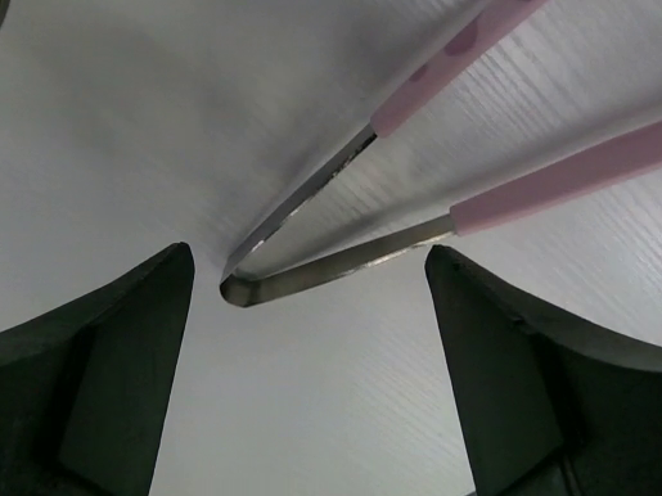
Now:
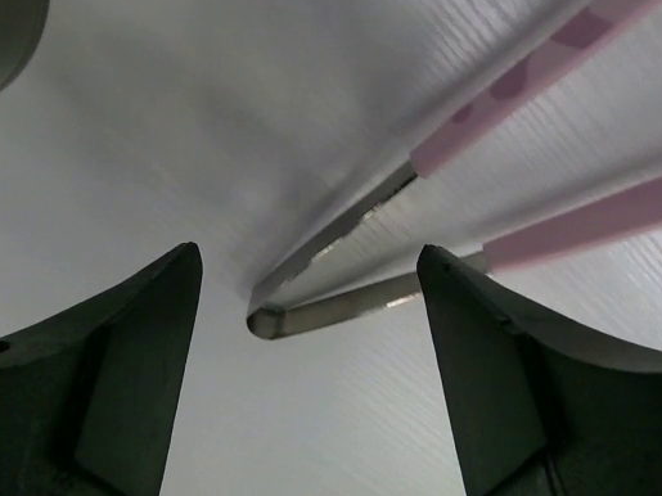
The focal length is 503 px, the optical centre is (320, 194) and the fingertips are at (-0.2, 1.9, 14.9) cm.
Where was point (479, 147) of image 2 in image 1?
[438, 105]
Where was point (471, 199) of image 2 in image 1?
[436, 162]
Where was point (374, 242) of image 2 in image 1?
[343, 208]
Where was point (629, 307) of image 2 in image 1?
[602, 272]
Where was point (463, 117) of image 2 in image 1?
[419, 76]
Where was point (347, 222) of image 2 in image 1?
[314, 185]
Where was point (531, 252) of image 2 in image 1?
[496, 212]
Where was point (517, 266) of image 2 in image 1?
[483, 227]
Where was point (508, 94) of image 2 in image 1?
[461, 49]
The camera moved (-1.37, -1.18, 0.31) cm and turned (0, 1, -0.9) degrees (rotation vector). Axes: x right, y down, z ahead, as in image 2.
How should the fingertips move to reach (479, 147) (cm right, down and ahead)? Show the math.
In image 1: (438, 105)
Lens distortion: small
Without the rotation = (438, 105) rotated by (0, -1, 0.9) degrees = (430, 107)
Disparity in x = 430 - 479 = -49 px
Pixels from centre = 430 - 320 = 110 px
Depth = (focal length * move right - pixels from centre * move ahead) / disparity = (503 * (-1.37) - 110 * 0.31) / (-49) = (-689.11 - 34.1) / (-49) = -723.21 / (-49) = 14.8 cm
Right of the camera = (x - centre x) * depth / focal length = (479 - 320) * 14.8 / 503 = 4.7 cm
Down from the camera = (y - centre y) * depth / focal length = (147 - 194) * 14.8 / 503 = -1.4 cm
From the fingertips = (right, down, depth) - fingertips = (4.7, -1.4, 14.8) - (-0.2, 1.9, 14.9) = (4.9, -3.3, -0.1) cm
Is that point where the fingertips would close? no
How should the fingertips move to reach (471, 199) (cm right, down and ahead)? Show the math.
In image 1: (436, 162)
Lens distortion: small
Without the rotation = (436, 162) rotated by (0, -1, 0.9) degrees = (427, 164)
Disparity in x = 427 - 471 = -44 px
Pixels from centre = 427 - 320 = 107 px
Depth = (focal length * move right - pixels from centre * move ahead) / disparity = (503 * (-1.37) - 107 * 0.31) / (-44) = (-689.11 - 33.17) / (-44) = -722.28 / (-44) = 16.4 cm
Right of the camera = (x - centre x) * depth / focal length = (471 - 320) * 16.4 / 503 = 4.9 cm
Down from the camera = (y - centre y) * depth / focal length = (199 - 194) * 16.4 / 503 = 0.2 cm
From the fingertips = (right, down, depth) - fingertips = (4.9, 0.2, 16.4) - (-0.2, 1.9, 14.9) = (5.1, -1.7, 1.5) cm
Is that point where the fingertips would close? no
